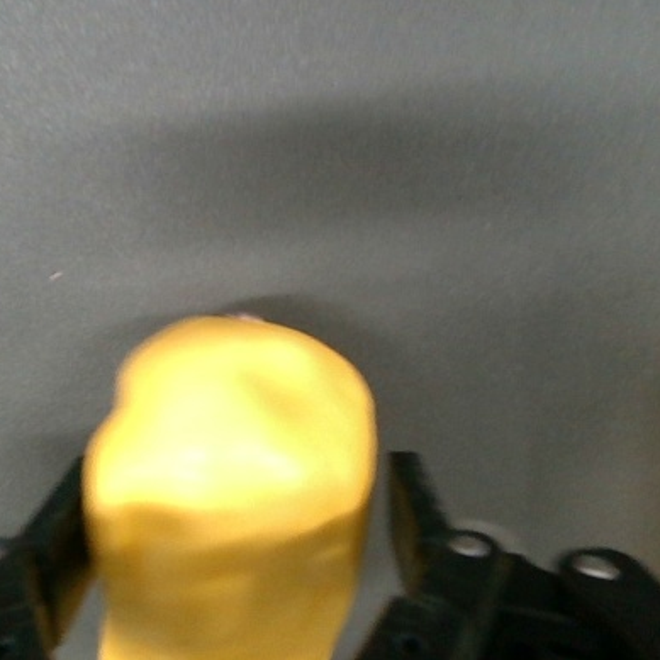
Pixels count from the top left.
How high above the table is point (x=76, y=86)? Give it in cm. 0.0
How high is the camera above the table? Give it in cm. 15.5
